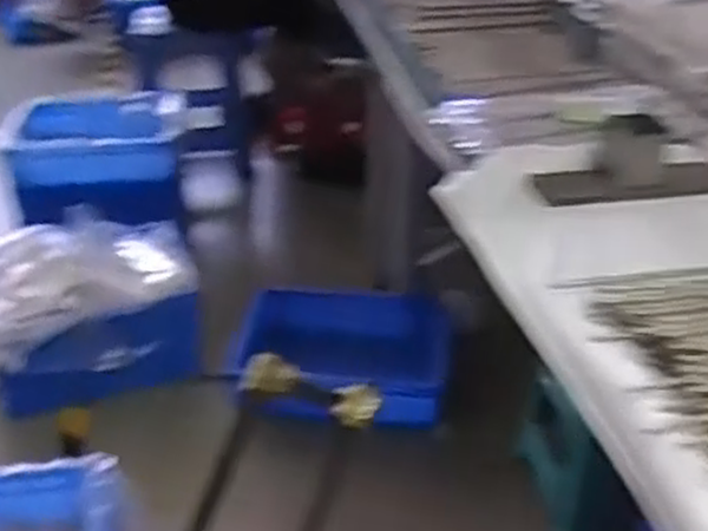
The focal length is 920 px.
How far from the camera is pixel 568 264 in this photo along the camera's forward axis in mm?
794

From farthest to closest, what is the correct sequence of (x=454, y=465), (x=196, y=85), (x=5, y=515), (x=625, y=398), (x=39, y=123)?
(x=196, y=85), (x=39, y=123), (x=454, y=465), (x=5, y=515), (x=625, y=398)

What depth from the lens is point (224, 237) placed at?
2377 mm

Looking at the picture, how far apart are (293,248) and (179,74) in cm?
56.9

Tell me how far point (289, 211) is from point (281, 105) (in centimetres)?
30.8

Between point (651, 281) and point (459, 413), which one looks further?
point (459, 413)

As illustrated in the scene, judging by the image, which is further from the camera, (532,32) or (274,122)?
(274,122)

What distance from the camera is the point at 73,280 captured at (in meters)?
1.674

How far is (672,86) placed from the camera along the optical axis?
1.068 m

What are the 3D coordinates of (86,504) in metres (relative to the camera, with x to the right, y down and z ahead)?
(-0.334, 0.299, 1.140)

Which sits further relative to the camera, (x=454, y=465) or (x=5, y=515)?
(x=454, y=465)

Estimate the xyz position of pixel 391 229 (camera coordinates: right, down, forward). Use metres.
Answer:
(0.075, -0.072, 1.849)

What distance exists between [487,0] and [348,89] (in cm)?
98.5

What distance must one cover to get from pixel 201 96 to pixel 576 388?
1.893m

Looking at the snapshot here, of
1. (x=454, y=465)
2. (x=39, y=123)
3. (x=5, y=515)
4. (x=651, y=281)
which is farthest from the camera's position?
(x=39, y=123)

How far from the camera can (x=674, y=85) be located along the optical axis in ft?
3.494

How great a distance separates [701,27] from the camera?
3.430 ft

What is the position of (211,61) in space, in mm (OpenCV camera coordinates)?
(-364, -520, 2337)

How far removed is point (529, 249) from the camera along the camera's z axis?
80.8 centimetres

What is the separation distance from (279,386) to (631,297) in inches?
20.38

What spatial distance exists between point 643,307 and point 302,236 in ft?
6.325

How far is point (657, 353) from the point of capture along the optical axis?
0.663 m

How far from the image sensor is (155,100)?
207.1cm
